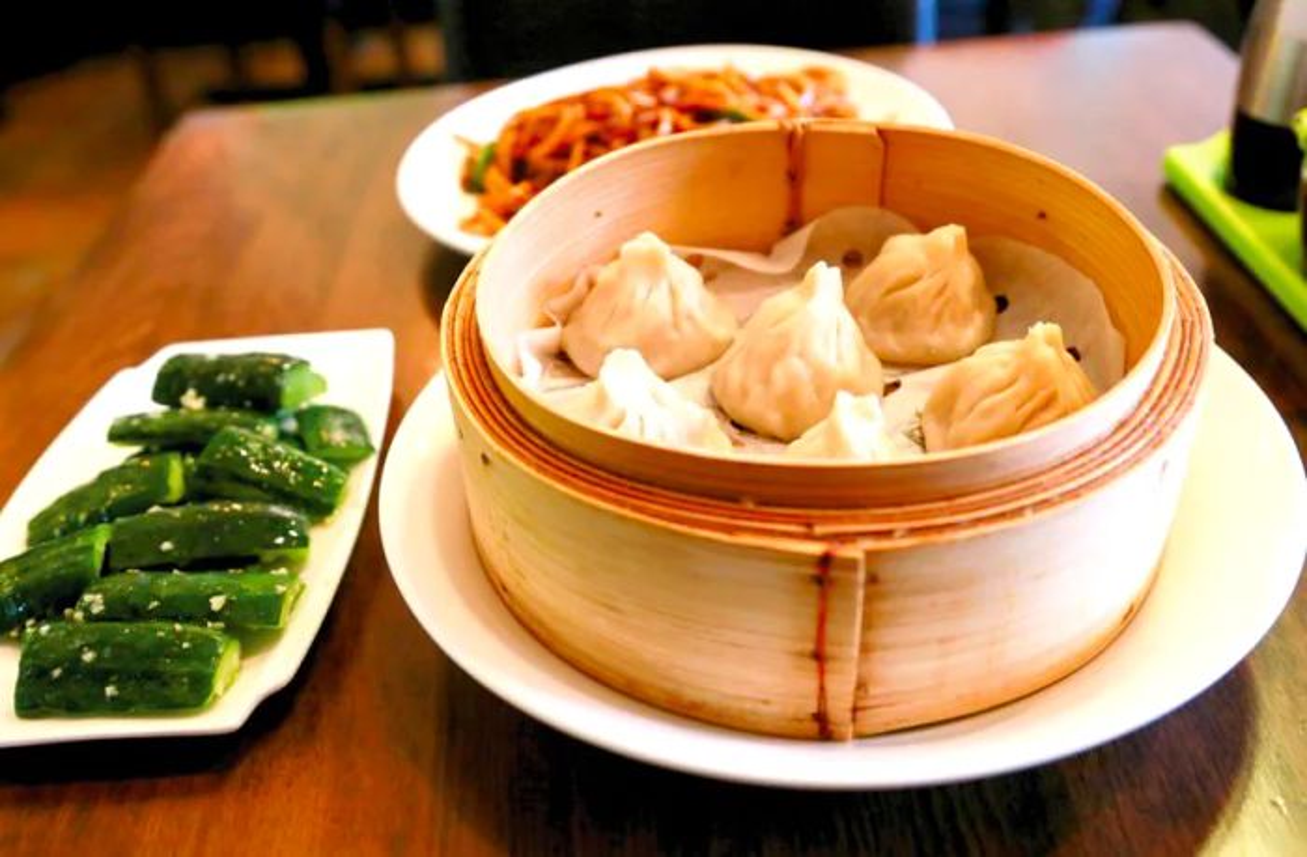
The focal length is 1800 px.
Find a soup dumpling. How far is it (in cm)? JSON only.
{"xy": [643, 406], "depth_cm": 52.2}
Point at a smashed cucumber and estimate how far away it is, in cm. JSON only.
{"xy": [195, 598], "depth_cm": 51.7}
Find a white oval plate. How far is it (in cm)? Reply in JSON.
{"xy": [497, 105], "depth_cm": 84.9}
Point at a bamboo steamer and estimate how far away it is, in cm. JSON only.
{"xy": [844, 561], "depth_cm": 42.1}
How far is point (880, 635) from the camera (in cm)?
43.8
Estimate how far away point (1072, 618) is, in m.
0.455
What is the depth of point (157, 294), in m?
0.744
